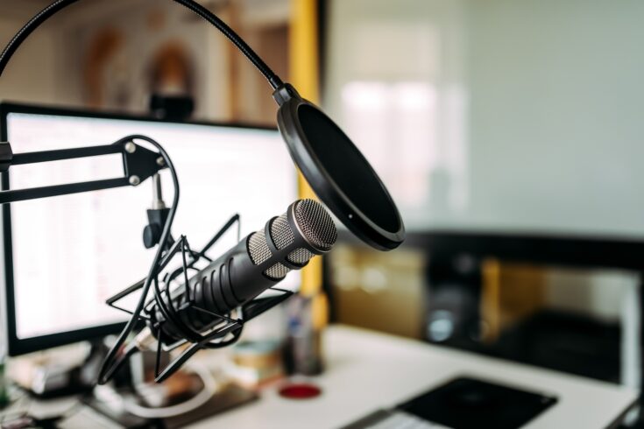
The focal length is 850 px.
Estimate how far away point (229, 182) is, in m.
1.126
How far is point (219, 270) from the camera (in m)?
0.808
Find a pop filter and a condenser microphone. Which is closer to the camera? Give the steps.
Pop filter: pixel (338, 172), depth ≈ 70.1 cm
Condenser microphone: pixel (244, 271), depth ≈ 78.8 cm
Depths: 70.1 < 78.8
Answer: pop filter
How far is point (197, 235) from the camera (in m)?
1.089
